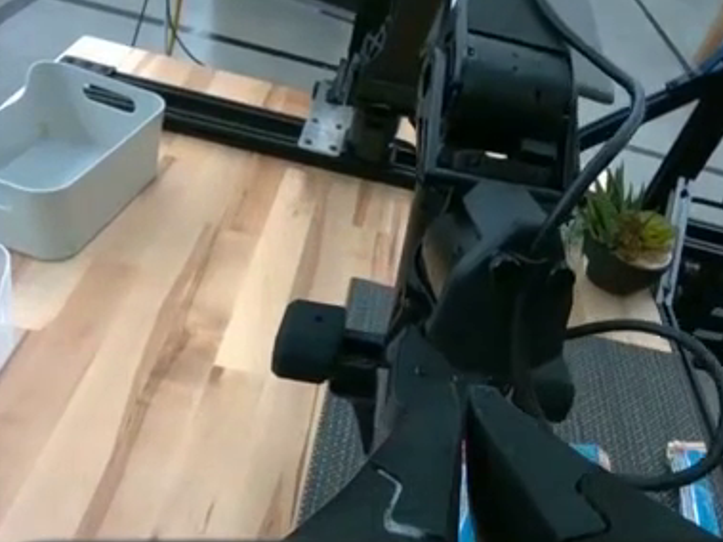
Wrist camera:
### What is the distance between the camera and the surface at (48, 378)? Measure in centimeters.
46.9 cm

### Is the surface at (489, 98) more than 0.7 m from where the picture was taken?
no

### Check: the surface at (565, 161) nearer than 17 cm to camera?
no

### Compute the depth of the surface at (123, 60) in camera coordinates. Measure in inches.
32.7 in

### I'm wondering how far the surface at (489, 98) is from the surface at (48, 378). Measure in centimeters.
37.6 cm

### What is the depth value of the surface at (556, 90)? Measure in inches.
11.8 in

